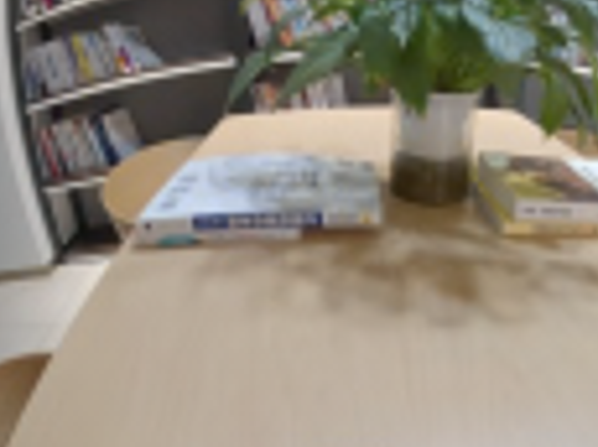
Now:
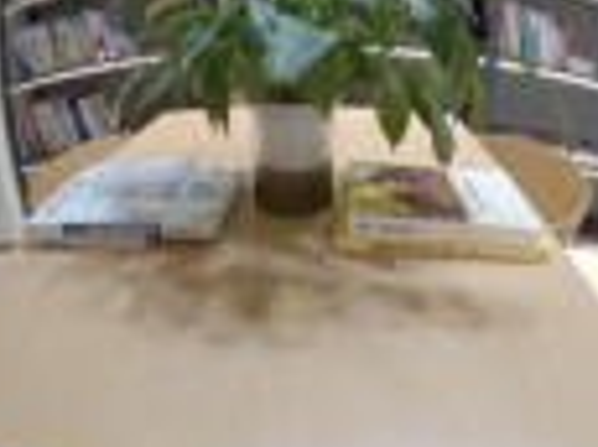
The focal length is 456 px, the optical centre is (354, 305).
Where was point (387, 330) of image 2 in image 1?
[586, 301]
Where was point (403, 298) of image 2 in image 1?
[582, 274]
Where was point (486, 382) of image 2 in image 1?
out of view
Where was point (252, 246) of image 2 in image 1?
[419, 234]
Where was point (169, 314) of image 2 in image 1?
[373, 302]
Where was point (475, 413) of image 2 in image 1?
out of view
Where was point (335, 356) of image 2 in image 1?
[559, 327]
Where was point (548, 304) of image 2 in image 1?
out of view
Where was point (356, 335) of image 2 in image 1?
[565, 307]
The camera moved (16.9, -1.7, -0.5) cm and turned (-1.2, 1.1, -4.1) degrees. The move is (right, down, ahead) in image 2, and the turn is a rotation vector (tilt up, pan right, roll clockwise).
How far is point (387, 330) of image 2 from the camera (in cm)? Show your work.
In image 1: (586, 301)
Lens distortion: too large to triangulate
Estimated depth ≈ 37.1 cm
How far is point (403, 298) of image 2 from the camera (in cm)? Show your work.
In image 1: (582, 274)
Lens distortion: too large to triangulate
Estimated depth ≈ 40.4 cm
